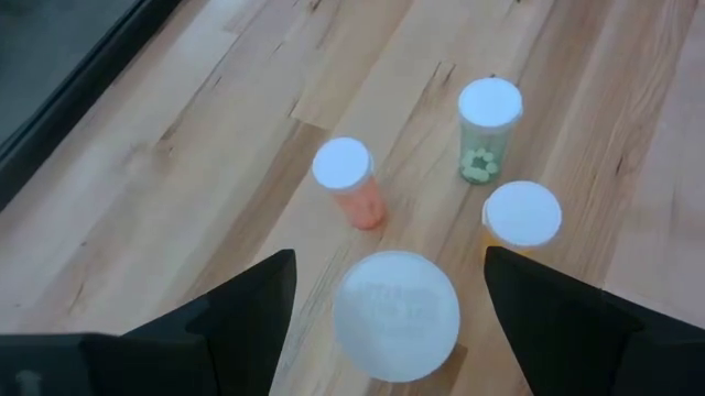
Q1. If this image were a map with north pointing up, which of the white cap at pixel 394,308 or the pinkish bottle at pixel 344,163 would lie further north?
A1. The pinkish bottle.

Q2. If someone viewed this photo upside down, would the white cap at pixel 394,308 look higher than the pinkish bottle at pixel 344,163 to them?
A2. Yes.

